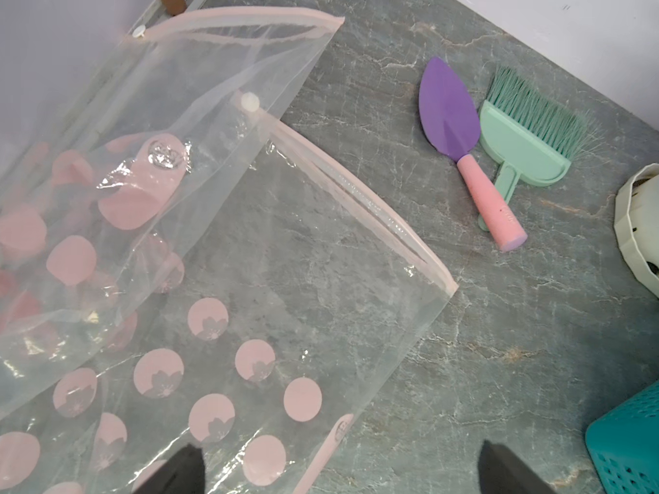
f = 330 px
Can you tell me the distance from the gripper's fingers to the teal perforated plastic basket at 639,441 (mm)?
294 millimeters
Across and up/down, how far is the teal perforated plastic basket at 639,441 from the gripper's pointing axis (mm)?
238 millimeters right, 132 millimeters down
